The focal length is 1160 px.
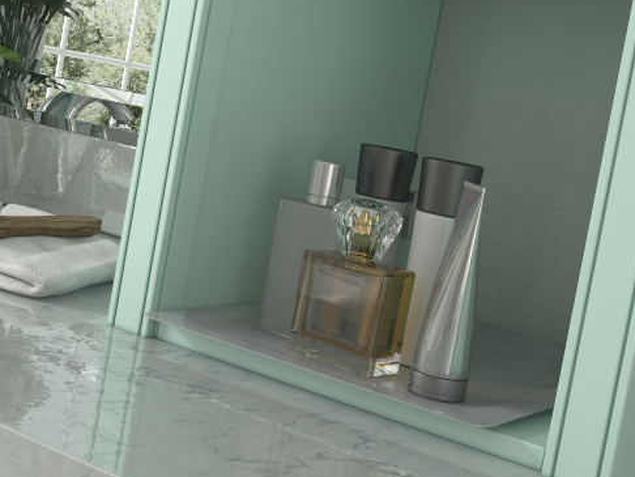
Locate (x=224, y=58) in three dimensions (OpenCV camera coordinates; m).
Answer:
(-0.09, -0.17, 1.08)

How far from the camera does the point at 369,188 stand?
3.67ft

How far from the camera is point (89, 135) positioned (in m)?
1.71

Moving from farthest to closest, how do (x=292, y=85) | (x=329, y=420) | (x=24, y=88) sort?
1. (x=24, y=88)
2. (x=292, y=85)
3. (x=329, y=420)

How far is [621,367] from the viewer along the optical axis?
32.8 inches

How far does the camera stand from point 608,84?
4.22 feet

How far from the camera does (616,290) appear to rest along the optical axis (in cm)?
83

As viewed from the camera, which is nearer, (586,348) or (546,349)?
(586,348)

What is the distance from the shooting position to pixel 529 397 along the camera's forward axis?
1.00m

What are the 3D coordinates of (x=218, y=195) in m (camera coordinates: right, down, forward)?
(-0.10, -0.04, 1.12)

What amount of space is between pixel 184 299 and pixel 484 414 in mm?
339

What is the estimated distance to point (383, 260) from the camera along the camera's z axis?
3.70ft

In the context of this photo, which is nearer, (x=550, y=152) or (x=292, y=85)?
(x=292, y=85)

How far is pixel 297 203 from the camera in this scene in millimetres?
4235

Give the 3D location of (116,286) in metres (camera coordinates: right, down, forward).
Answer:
(-0.19, 0.05, 1.10)

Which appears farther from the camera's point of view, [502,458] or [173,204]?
[173,204]

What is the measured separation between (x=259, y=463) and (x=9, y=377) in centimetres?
22

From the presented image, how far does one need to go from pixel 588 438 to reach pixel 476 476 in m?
0.09

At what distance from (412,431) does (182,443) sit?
8.4 inches

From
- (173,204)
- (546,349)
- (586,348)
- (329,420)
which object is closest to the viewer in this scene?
(586,348)

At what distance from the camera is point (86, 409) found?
827 millimetres

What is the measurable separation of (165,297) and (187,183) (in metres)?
0.11

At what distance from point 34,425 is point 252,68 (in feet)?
1.54
